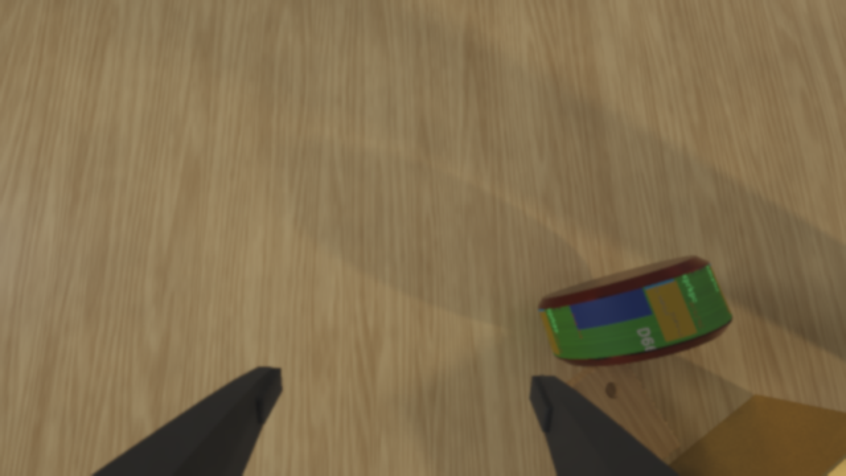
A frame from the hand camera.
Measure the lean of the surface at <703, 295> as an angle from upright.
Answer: approx. 74°
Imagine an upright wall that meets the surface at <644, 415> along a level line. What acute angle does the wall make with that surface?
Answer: approx. 90°
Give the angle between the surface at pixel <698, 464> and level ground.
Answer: approx. 90°
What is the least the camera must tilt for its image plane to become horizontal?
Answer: approx. 13°
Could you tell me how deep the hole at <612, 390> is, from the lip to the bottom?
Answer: approx. 0.4 cm
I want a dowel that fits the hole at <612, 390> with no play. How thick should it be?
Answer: approx. 0.9 cm
